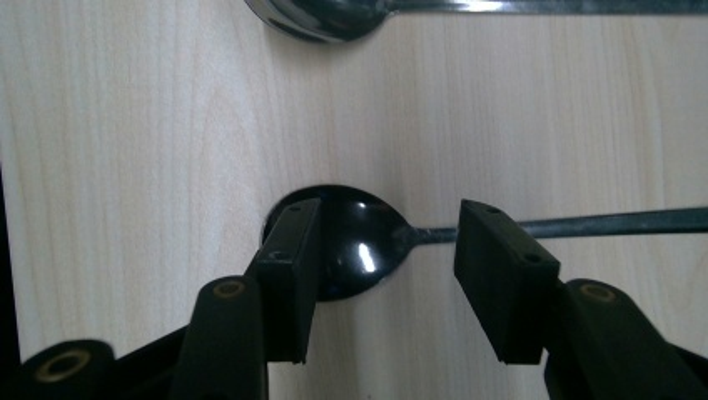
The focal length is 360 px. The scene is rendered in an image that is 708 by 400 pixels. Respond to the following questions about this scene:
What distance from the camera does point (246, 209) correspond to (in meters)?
0.122

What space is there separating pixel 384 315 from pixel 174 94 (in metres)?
0.104

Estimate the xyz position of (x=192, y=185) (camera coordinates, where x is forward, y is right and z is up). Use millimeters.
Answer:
(121, -53, 5)

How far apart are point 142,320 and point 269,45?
0.101 metres

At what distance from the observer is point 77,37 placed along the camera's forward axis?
0.116 metres

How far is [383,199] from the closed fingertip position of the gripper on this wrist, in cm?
1.6

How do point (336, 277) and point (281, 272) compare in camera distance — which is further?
point (336, 277)

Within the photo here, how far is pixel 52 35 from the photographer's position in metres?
0.115

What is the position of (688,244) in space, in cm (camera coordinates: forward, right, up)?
(13.9, 12.9, -1.7)

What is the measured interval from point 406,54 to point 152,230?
105mm

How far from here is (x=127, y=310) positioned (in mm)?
119

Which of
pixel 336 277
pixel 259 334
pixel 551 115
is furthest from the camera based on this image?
pixel 551 115

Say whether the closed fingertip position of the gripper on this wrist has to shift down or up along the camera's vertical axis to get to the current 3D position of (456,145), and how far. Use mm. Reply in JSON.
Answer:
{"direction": "up", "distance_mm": 26}

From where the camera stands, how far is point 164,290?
12.0cm

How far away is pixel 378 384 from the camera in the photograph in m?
0.128

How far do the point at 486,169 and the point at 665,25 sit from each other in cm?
8.9

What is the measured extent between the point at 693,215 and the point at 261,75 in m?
0.170

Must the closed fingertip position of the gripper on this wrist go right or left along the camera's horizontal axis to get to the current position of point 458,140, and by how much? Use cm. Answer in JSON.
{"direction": "right", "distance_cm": 2.9}

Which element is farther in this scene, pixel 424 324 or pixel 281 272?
pixel 424 324

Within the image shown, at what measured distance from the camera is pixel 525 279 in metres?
0.064

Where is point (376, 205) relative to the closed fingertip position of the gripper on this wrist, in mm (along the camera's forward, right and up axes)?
(13, -1, 4)

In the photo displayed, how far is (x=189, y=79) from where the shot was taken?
0.393 ft

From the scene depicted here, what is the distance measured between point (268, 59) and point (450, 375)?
129 millimetres

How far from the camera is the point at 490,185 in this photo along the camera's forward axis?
13.1cm

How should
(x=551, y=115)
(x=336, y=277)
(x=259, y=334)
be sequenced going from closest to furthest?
(x=259, y=334), (x=336, y=277), (x=551, y=115)

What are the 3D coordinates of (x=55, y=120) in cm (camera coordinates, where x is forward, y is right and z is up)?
(11.6, -9.6, 2.5)
